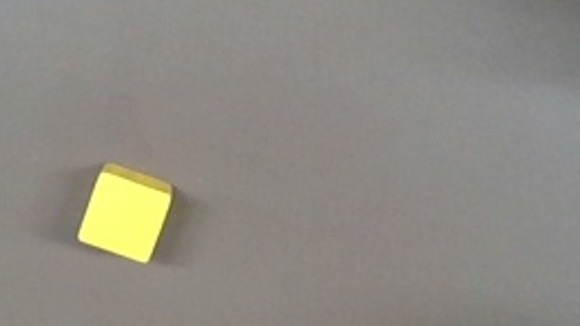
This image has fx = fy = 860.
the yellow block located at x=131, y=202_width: 4.9 cm.
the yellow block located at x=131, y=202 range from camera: 56.4 cm.
